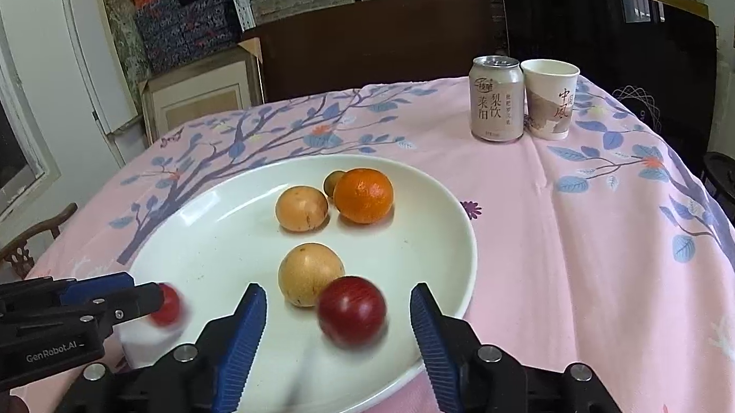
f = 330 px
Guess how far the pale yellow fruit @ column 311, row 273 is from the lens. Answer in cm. 19.1 cm
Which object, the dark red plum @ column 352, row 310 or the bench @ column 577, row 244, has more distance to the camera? the bench
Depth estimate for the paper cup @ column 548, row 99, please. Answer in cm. 29.1 cm
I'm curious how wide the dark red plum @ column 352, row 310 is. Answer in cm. 3.7 cm
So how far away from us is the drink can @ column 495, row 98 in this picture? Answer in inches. 12.0 in
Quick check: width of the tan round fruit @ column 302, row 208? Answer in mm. 45 mm
